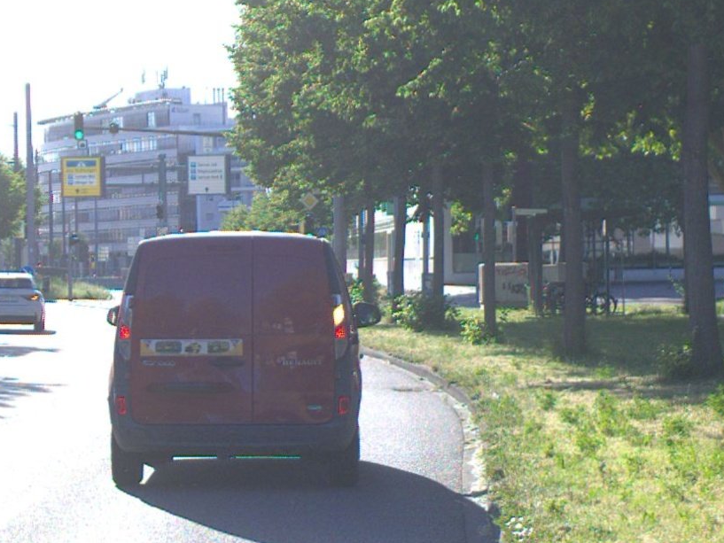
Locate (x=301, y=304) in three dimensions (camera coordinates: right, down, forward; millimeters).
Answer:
(-404, 215, 20303)

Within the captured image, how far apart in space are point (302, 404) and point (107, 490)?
2.11 metres

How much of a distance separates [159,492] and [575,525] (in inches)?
203

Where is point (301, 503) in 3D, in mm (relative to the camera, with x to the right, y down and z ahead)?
(-400, 1539, 20224)

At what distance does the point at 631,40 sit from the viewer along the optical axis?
4206 cm

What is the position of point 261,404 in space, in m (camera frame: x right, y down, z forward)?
(-0.67, 0.88, 20.23)

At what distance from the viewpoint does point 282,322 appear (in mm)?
20255

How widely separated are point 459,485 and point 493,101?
24.3 m

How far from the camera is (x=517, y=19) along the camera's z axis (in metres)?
37.9

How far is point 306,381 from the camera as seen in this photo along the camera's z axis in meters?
20.3

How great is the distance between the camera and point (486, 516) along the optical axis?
19.7m

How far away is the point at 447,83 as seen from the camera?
52.0 metres

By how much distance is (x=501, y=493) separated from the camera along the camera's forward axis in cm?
2107

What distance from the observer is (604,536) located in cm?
1526

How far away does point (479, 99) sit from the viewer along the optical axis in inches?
1817
